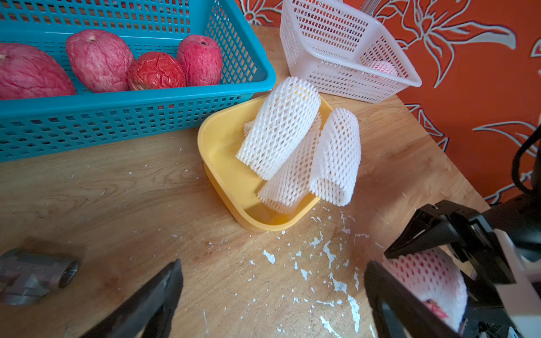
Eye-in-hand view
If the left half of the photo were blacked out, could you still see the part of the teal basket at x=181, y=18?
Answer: No
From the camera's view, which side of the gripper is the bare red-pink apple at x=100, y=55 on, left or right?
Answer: Left
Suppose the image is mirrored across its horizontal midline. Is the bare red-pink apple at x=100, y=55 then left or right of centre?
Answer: Left
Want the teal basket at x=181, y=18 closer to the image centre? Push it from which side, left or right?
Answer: Left
